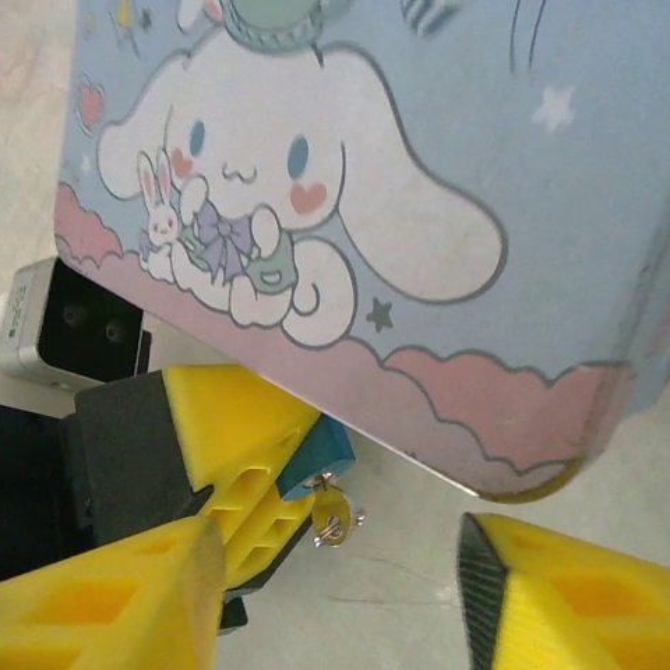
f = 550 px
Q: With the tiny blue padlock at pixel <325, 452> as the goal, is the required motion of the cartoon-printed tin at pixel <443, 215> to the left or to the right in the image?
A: left
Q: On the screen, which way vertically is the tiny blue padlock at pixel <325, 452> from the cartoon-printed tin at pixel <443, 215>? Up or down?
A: down
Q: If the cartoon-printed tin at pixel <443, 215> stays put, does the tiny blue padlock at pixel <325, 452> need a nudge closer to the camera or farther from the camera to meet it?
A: closer
